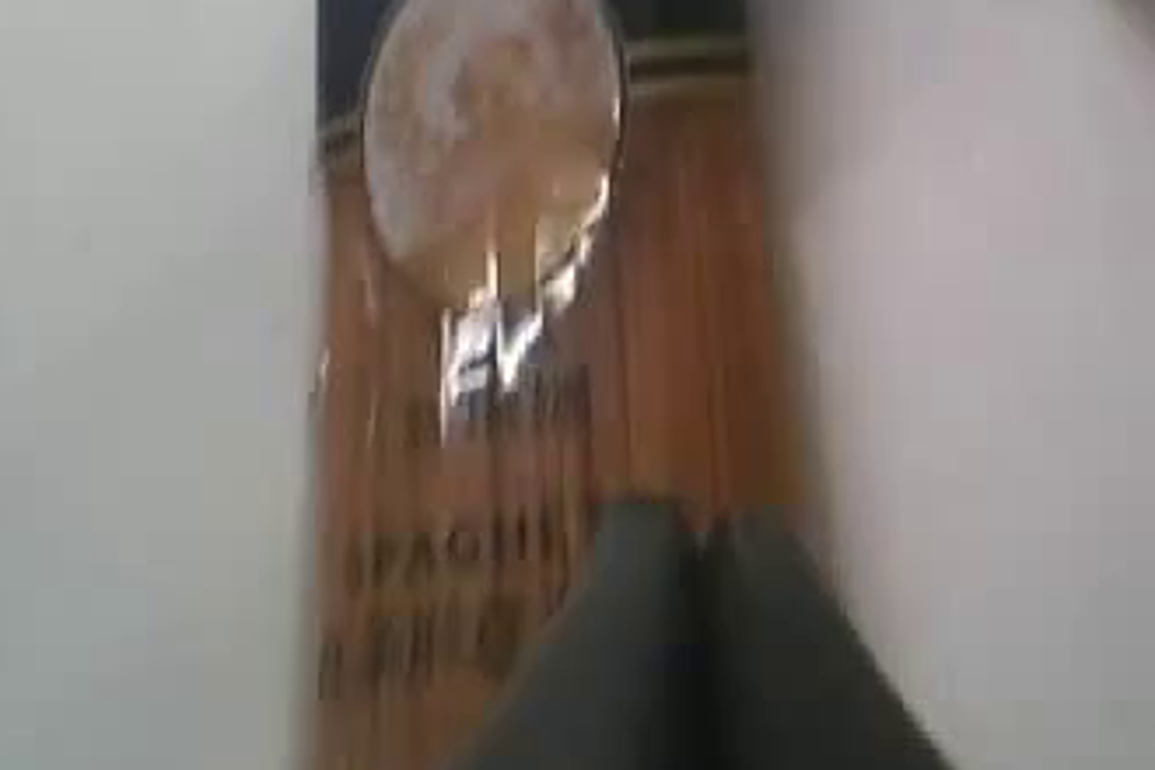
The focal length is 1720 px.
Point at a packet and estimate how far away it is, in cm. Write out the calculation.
Pixel: (547, 250)
Edges: (325, 320), (773, 311)
Size in pixels = √((773 − 325)² + (320 − 311)²) = 448 px
Real size ≈ 8.0 cm
Distance from the camera = focal length × real size / size in pixels = 1720 × 8.0 / 448 = 30.7 cm
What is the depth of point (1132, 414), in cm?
27.8
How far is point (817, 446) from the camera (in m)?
0.293
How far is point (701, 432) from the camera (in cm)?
27.8
